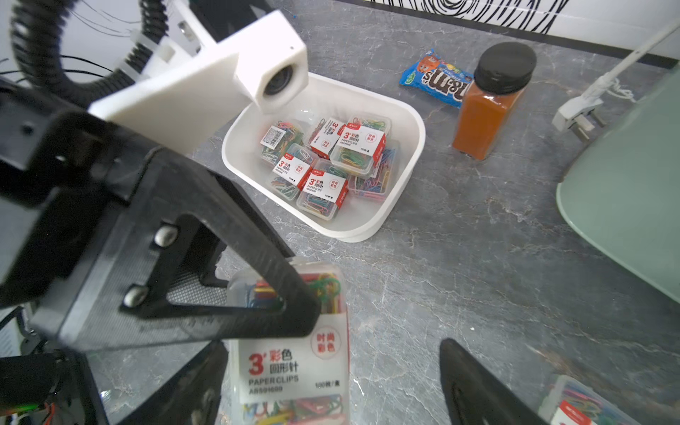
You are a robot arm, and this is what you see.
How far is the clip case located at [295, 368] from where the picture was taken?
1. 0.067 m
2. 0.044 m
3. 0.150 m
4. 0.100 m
4. 0.100 m
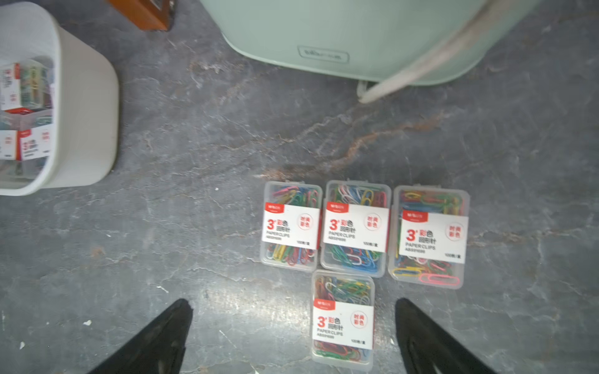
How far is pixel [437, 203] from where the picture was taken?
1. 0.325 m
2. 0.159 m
2. 0.159 m
